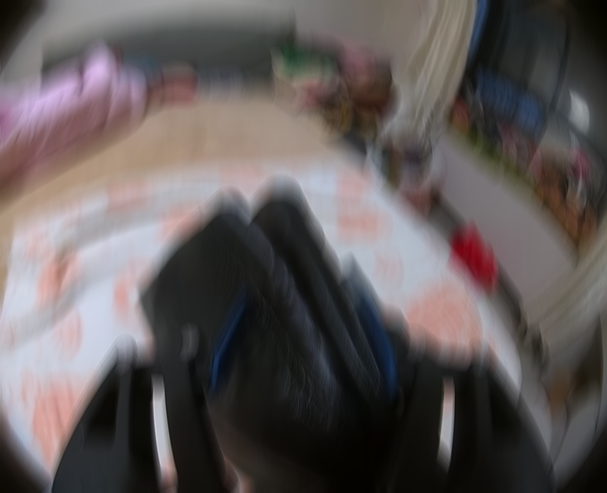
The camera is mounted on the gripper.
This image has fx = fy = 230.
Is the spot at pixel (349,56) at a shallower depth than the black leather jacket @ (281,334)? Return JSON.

{"answer": false}

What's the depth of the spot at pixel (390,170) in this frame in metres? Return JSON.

{"answer_m": 1.34}

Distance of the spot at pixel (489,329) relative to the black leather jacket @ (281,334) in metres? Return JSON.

{"answer_m": 0.51}

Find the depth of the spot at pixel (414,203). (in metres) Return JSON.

{"answer_m": 1.42}

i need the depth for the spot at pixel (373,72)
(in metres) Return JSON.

{"answer_m": 1.27}

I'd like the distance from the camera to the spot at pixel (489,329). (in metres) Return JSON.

{"answer_m": 0.36}

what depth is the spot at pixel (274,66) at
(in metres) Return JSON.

{"answer_m": 1.39}

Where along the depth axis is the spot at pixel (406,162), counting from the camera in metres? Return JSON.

{"answer_m": 1.33}

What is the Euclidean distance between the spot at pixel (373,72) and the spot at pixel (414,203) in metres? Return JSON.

{"answer_m": 0.97}

